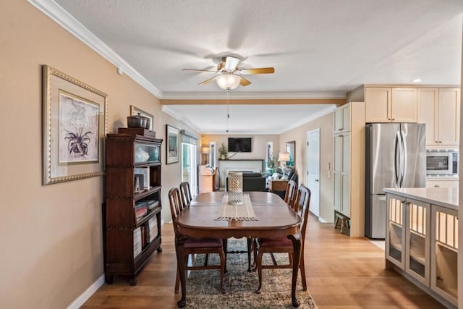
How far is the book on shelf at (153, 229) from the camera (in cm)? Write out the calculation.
Edges: (152, 216), (152, 241)
Actual size ≈ 30.9 cm
Size in pixels = 241 - 216 = 25 px
Focal length ≈ 230 px
Distance from the camera = focal length · actual size / size in pixels = 230 · 30.9 / 25 = 284.3 cm
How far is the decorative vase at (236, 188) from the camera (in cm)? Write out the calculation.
Edges: (235, 171), (235, 204)
Actual size ≈ 37.2 cm
Size in pixels = 204 - 171 = 33 px
Distance from the camera = focal length · actual size / size in pixels = 230 · 37.2 / 33 = 259.3 cm
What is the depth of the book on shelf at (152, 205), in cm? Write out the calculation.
Edges: (145, 202), (159, 202)
Actual size ≈ 17.5 cm
Size in pixels = 159 - 145 = 14 px
Distance from the camera = focal length · actual size / size in pixels = 230 · 17.5 / 14 = 287.5 cm
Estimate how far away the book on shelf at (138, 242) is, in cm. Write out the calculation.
Edges: (137, 227), (137, 255)
Actual size ≈ 30.5 cm
Size in pixels = 255 - 227 = 28 px
Distance from the camera = focal length · actual size / size in pixels = 230 · 30.5 / 28 = 250.5 cm
